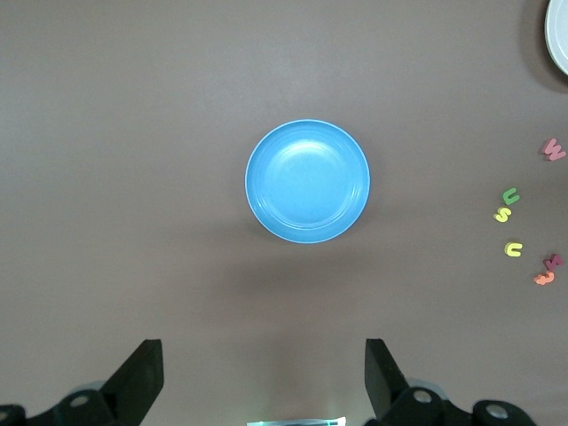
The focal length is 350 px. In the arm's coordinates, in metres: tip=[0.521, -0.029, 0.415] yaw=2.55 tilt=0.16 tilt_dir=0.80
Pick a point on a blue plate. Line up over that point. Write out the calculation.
Blue plate: pixel (306, 177)
Where the gripper would land: (287, 192)
Error right in the picture ≈ 0.031 m
Error up in the picture ≈ 0.024 m
Picture right, in the arm's axes = (cos(yaw), sin(yaw)) = (cos(2.55), sin(2.55)) = (-0.830, 0.558)
Picture up, in the arm's axes = (-sin(yaw), cos(yaw)) = (-0.558, -0.830)
Move = error right * picture right + error up * picture up = 0.031 * (-0.830, 0.558) + 0.024 * (-0.558, -0.830) = (-0.039, -0.003) m
Target = tip + move = (0.521, -0.029) + (-0.039, -0.003) = (0.482, -0.032) m
Distance to move = sqrt((-0.039)^2 + (-0.003)^2) = 0.039 m
Lined up to begin with (within 0.02 m)? 0.039 >= 0.02, so no
